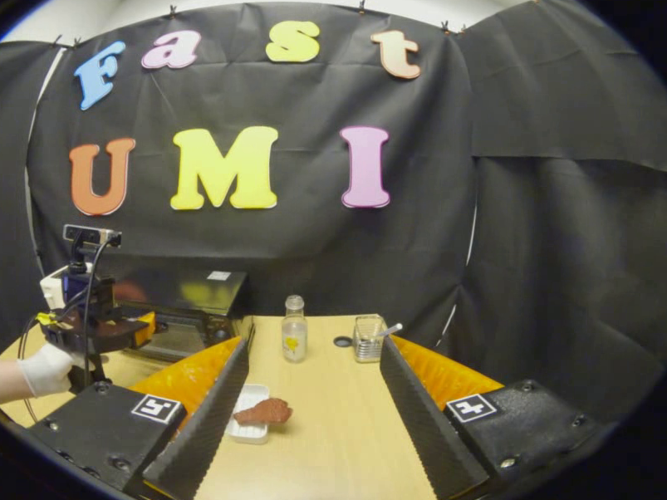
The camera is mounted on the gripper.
Looking through the camera, pixel column 490, row 291 is about 83.0 centimeters away.
Measured point to point, the bottle located at column 294, row 329 and the small white tray located at column 249, row 429 are 27.3 centimeters apart.
In the real scene, pixel column 183, row 130 and pixel column 247, row 417 are separated by 91.8 centimeters, point to point.
The camera sees the small white tray located at column 249, row 429 at a depth of 34.5 centimeters.
